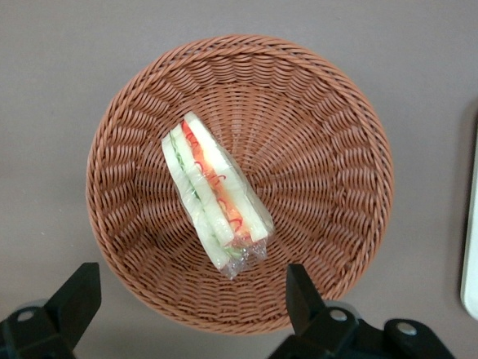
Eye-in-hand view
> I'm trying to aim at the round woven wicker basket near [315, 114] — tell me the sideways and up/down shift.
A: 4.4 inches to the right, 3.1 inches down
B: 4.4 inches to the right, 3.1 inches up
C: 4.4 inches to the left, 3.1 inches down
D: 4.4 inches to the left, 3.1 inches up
B
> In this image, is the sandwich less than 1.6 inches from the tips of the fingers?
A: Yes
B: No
B
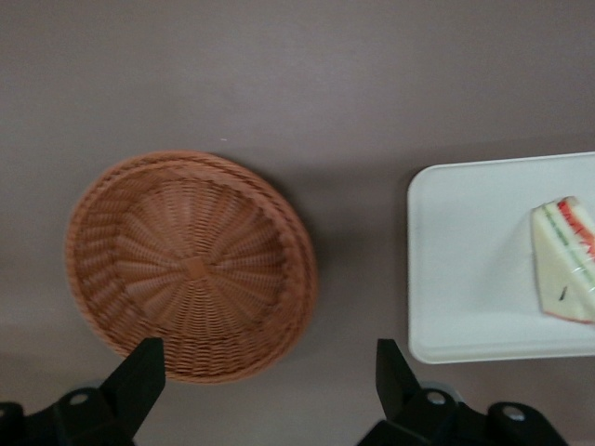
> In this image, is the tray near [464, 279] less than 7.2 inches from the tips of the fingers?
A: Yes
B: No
B
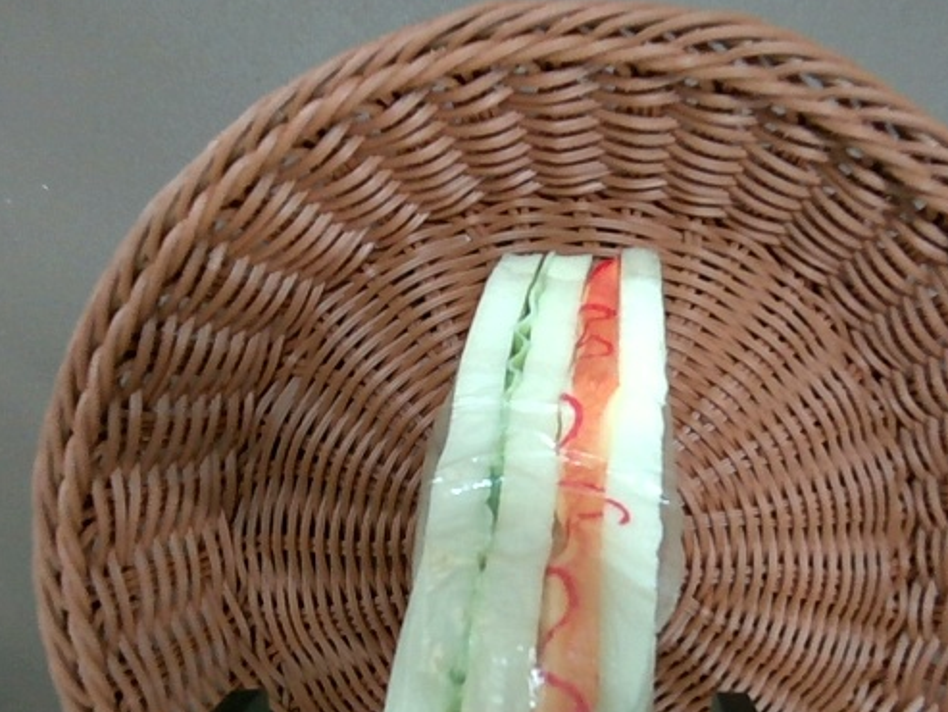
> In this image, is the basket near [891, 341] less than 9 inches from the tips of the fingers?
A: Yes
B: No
A
